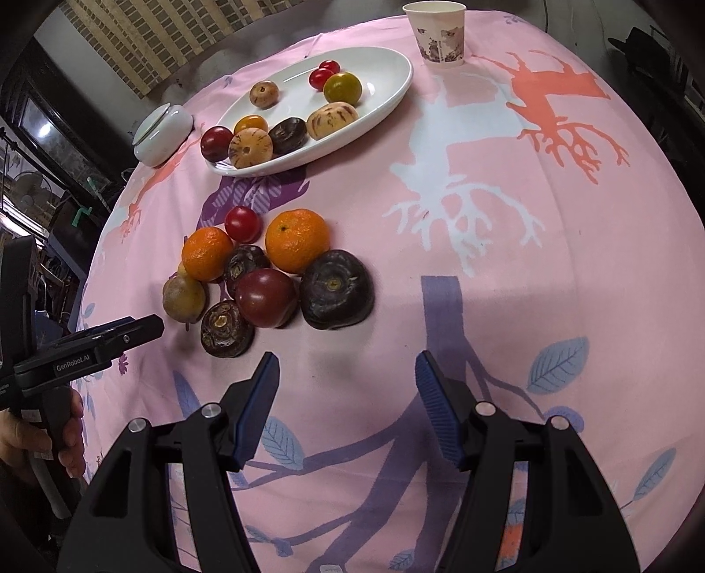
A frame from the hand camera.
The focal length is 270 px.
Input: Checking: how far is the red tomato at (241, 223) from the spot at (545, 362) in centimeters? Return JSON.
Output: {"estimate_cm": 23.6}
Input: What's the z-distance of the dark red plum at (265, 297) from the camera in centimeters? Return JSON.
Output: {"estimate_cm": 15.8}
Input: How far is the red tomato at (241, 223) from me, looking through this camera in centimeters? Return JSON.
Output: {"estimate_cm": 20.6}
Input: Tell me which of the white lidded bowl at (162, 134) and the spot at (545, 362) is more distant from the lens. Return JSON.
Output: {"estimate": "white lidded bowl at (162, 134)"}
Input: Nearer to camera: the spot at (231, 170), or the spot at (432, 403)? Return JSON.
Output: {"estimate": "spot at (432, 403)"}
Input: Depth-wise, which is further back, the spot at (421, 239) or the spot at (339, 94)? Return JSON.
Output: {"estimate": "spot at (339, 94)"}
